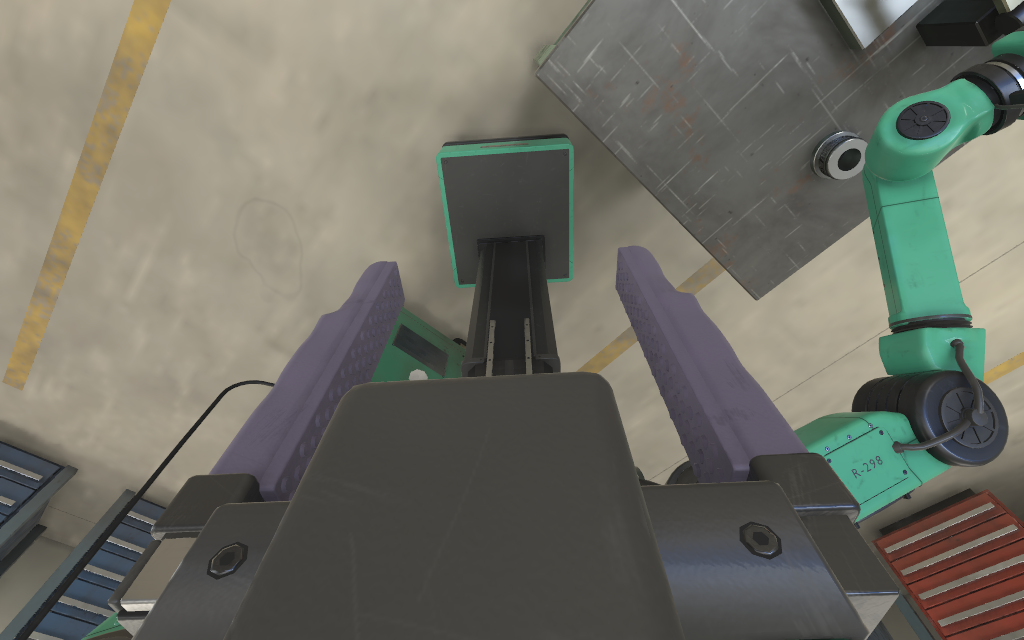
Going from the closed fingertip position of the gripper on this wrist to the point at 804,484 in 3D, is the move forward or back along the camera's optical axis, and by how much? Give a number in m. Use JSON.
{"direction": "back", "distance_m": 0.097}

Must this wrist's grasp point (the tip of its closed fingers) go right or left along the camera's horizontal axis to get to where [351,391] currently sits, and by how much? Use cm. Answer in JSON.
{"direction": "left", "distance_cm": 1.7}

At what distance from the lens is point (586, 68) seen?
668mm

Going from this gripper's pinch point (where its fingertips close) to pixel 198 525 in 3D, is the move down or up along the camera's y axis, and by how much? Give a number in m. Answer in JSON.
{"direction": "down", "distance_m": 0.050}

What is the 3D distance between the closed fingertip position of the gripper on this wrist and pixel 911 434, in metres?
0.464

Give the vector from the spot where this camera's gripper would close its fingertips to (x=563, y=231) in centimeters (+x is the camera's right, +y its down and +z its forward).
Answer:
(16.2, -25.9, 121.8)

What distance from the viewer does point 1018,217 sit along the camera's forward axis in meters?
1.610

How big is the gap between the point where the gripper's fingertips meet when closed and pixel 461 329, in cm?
171.4

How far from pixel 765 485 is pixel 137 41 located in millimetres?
1916

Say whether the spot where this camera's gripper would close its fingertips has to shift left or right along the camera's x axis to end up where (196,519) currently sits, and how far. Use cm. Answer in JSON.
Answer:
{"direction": "left", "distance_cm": 4.9}

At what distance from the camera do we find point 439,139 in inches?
57.98

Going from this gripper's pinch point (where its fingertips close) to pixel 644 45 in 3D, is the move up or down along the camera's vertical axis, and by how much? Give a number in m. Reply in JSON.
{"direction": "up", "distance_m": 0.386}

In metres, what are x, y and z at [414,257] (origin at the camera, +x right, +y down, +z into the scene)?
(-0.372, -0.239, 1.695)

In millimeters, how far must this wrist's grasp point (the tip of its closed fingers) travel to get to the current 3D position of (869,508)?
435

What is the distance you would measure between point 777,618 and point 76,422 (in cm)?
303.7

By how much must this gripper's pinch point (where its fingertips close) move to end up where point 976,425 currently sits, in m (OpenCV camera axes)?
(0.418, 0.112, 0.231)

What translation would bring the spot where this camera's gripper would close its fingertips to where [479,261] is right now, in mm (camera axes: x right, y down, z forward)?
(-95, -157, 1157)

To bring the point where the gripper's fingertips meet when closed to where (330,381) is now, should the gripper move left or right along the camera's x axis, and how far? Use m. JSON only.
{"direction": "left", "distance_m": 0.041}

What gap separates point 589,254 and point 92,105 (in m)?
1.714

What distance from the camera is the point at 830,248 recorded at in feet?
5.493
